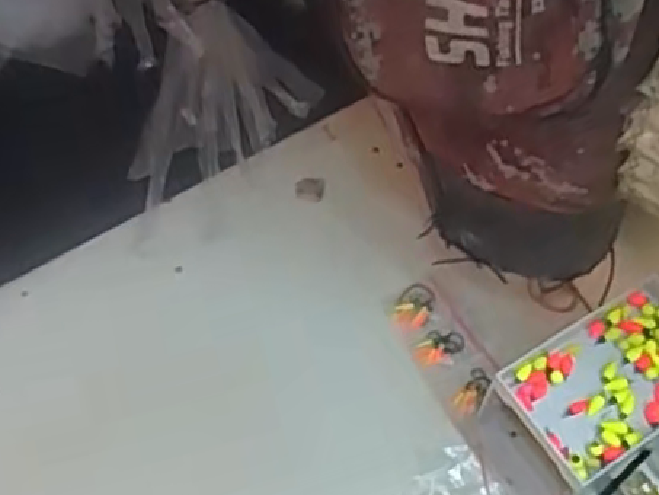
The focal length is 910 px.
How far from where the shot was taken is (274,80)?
80.0 cm

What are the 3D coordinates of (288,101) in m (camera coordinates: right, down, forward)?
(-0.036, -0.128, 0.800)

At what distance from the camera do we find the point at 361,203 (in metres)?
0.793

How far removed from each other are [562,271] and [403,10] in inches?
9.62

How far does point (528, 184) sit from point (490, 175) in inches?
0.98

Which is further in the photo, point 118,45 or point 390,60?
point 118,45

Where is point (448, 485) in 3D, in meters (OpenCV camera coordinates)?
(0.087, 0.174, 0.670)

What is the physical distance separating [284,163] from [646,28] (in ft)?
1.358

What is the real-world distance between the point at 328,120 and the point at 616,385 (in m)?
0.341

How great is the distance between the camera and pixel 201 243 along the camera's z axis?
0.765m

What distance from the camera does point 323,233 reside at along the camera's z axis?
777 millimetres

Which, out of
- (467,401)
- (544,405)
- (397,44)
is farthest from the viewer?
(467,401)

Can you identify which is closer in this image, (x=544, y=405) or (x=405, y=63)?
(x=405, y=63)

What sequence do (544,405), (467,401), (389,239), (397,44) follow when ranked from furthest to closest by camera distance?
(389,239), (467,401), (544,405), (397,44)

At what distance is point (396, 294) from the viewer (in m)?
0.739

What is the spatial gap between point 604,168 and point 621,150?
0.075ft

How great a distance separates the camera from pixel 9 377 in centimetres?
70.8

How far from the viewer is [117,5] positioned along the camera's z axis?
33.83 inches

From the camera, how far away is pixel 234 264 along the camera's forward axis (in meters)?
0.758

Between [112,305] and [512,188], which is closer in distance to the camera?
[512,188]

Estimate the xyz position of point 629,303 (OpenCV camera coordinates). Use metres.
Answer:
(0.210, 0.039, 0.647)

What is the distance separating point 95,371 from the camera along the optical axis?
718mm

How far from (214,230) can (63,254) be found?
0.417 feet
